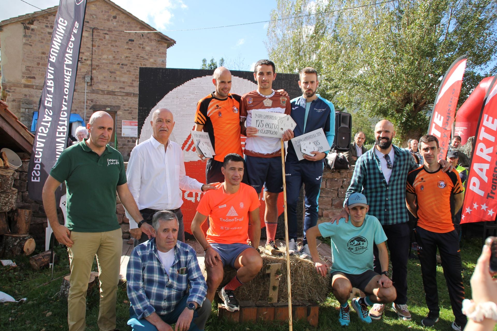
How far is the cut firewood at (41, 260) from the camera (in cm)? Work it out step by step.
Edges: (30, 265), (55, 254)
Actual span ≈ 37.8 cm
Span in the image = √((55 − 30)² + (265 − 254)²) = 27 px
Focal length ≈ 340 px
Distance = focal length × actual span ÷ span in the image = 340 × 37.8 ÷ 27 = 476.0 cm
